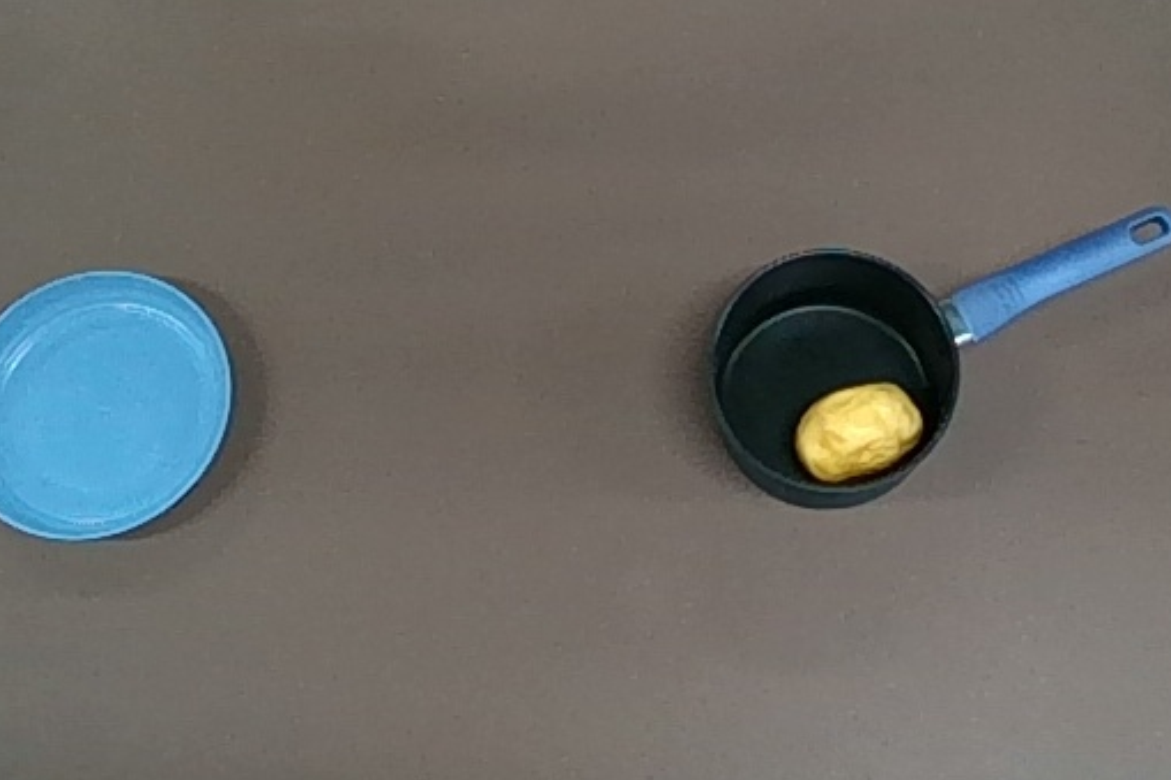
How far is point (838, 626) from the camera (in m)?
1.04
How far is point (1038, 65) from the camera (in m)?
1.18
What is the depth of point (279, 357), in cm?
110.4
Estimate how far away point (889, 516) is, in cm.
106.6
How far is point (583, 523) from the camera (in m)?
1.06
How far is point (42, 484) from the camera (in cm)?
106.9
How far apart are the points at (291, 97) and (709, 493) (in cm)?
45.4
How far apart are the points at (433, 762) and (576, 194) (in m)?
0.42
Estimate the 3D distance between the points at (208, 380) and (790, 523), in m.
0.43
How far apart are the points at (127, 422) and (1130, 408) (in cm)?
72.5
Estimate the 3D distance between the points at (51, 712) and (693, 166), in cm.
59.6
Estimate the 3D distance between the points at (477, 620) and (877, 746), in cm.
28.7
